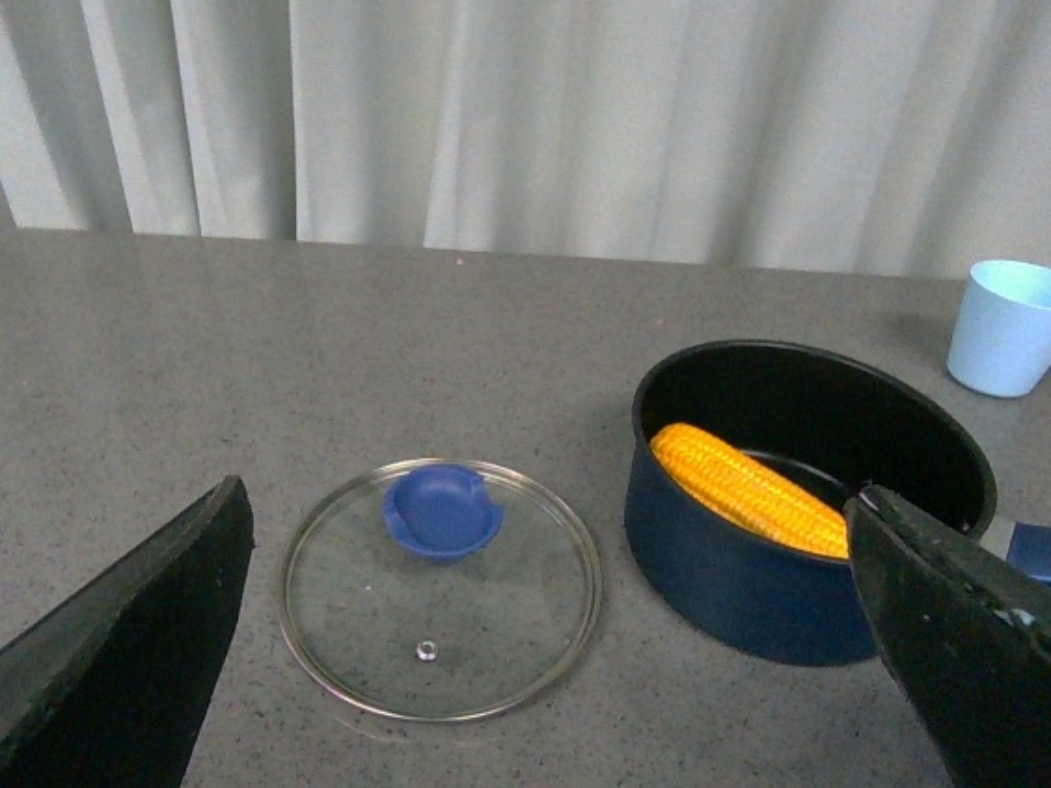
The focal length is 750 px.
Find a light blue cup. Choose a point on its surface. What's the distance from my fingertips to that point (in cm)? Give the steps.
Where the fingertips would meet: pixel (539, 508), depth ≈ 10.2 cm
Light blue cup: pixel (1010, 332), depth ≈ 52.0 cm
Forward = object depth − fingertip depth = 52.0 − 10.2 = 41.8 cm
Right of the fingertips ≈ 37.0 cm
Down from the fingertips ≈ -3.5 cm
Total distance = √(forward² + right² + down²) = √(41.8² + 37.0² + (-3.5)²) = 55.9 cm
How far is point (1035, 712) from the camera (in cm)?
7.0
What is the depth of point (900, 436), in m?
0.407
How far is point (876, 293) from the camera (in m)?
0.687
